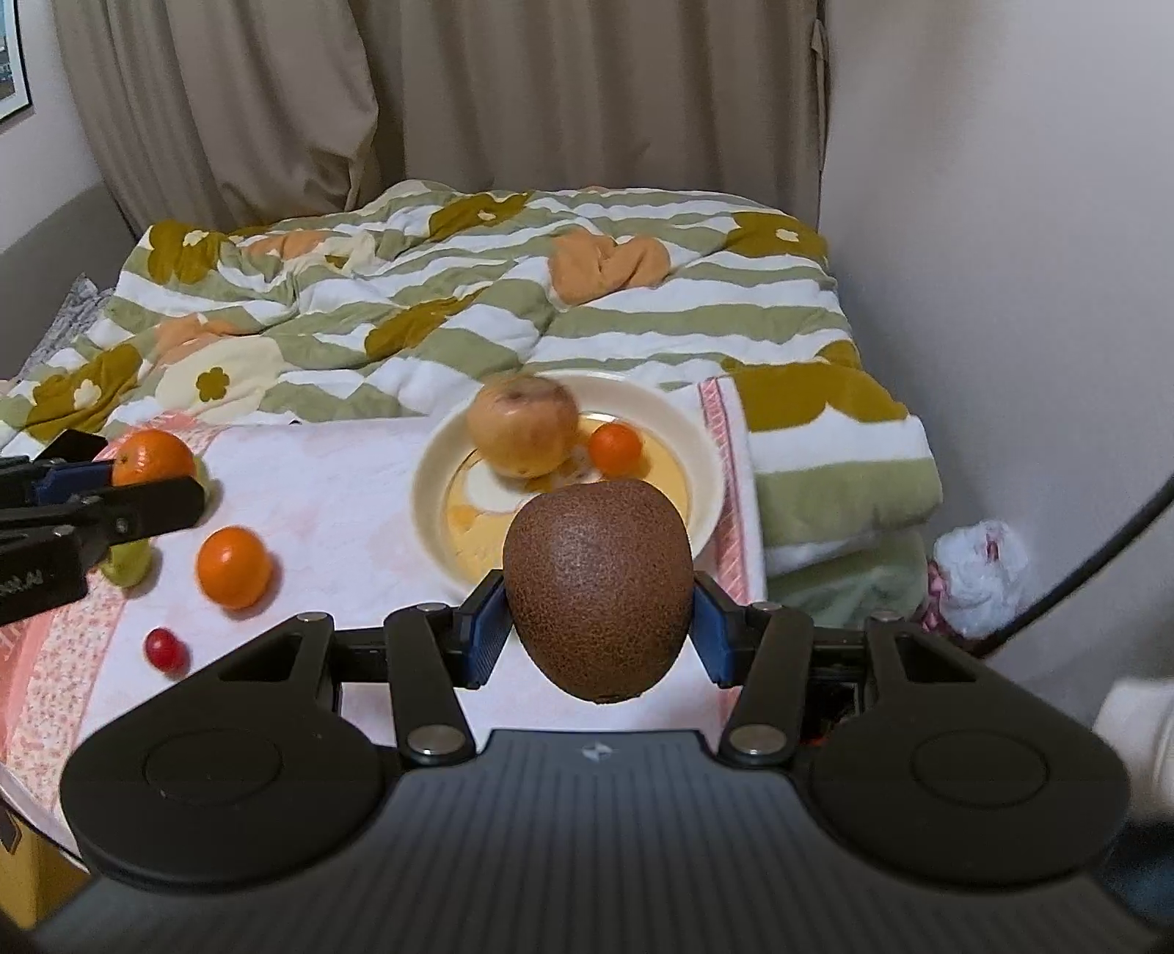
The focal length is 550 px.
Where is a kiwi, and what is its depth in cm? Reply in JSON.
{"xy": [596, 561], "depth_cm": 12.0}
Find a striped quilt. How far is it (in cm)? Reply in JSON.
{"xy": [381, 310], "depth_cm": 88.9}
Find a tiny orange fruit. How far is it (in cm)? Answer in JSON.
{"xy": [234, 564], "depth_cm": 29.8}
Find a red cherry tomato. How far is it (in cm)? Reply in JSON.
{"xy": [165, 650], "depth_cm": 26.8}
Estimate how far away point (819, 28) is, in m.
0.890
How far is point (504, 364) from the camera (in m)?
0.768
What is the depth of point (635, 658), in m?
0.118
